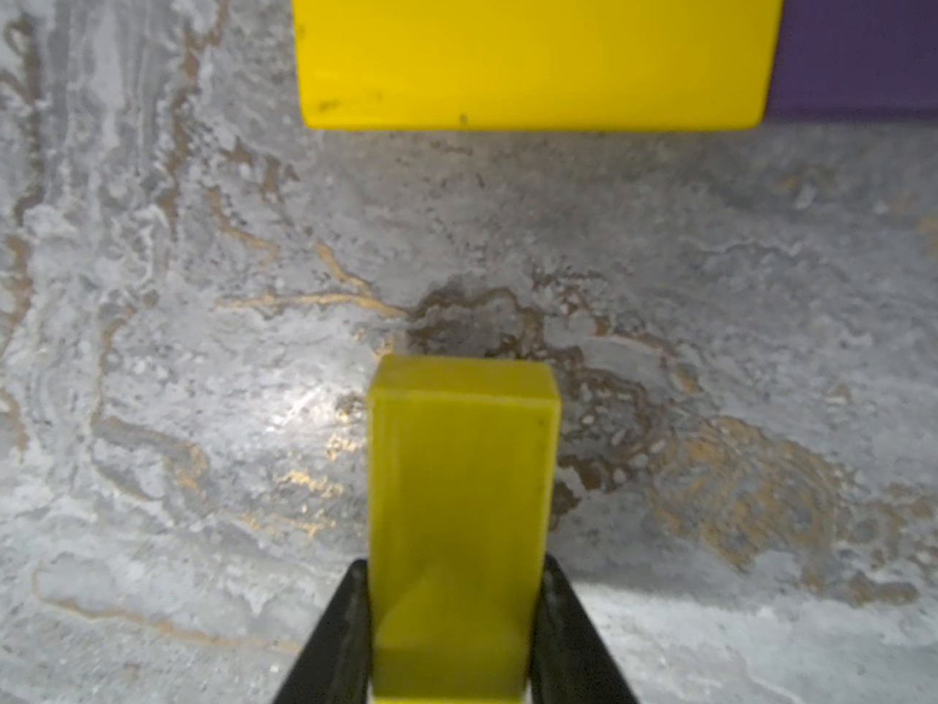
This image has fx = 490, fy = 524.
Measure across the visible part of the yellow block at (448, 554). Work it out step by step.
Actual span ≈ 2.9 cm
Edges: (369, 554), (543, 554)
Span in the image = 543 - 369 = 174 px
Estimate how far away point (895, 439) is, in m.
0.09
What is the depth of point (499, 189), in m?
0.08
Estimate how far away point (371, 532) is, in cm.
8.1
